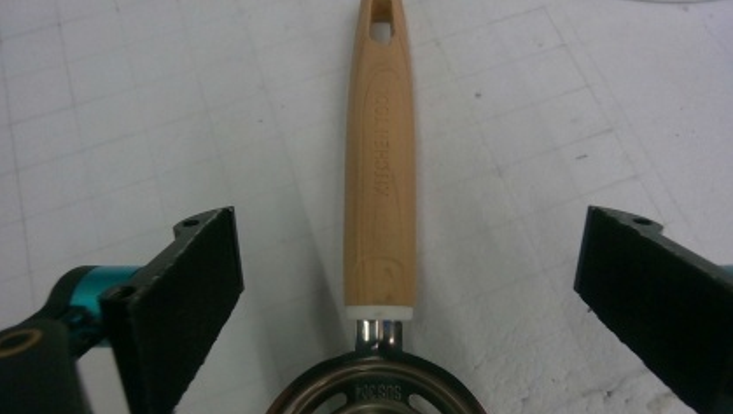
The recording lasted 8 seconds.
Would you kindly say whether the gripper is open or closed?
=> It is open
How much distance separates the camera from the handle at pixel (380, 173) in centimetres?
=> ~11.7 cm
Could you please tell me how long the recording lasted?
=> 8 seconds
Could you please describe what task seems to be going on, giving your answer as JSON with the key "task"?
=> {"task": "positioning the gripper around a kitchen utensil, apparently to pick it up"}
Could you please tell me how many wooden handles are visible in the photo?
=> One wooden handle
